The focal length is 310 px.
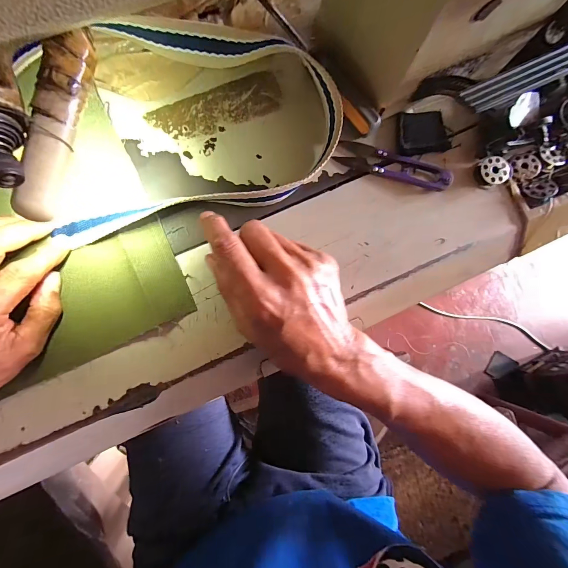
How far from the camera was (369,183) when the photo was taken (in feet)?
0.882

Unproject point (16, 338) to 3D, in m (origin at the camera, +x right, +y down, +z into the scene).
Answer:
(-0.188, 0.038, 0.208)

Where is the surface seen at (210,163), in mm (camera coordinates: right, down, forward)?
(-63, -102, 259)

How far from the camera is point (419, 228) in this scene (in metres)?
0.273

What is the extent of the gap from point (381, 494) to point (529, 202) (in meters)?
0.396

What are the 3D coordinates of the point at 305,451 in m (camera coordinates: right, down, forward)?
(0.028, 0.230, 0.415)

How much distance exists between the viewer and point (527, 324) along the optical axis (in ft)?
3.716

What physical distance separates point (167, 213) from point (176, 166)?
0.137ft

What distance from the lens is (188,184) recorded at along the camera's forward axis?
10.08 inches

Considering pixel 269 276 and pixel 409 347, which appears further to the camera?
pixel 409 347

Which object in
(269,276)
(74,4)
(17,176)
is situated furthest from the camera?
(269,276)

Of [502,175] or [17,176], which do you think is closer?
[17,176]

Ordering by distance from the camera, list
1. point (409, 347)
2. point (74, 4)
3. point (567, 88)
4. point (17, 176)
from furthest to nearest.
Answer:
point (409, 347), point (567, 88), point (17, 176), point (74, 4)

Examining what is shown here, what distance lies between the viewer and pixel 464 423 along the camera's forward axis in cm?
24.3

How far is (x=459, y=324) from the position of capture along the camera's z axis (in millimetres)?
1079

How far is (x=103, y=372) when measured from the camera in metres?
0.235

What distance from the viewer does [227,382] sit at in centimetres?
26.7

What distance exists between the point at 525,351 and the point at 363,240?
3.757ft

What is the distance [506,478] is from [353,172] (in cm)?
27.8

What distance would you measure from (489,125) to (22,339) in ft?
1.388

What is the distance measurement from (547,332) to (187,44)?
1385 millimetres

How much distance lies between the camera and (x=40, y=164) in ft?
0.460

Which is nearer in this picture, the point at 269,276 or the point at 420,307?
the point at 269,276
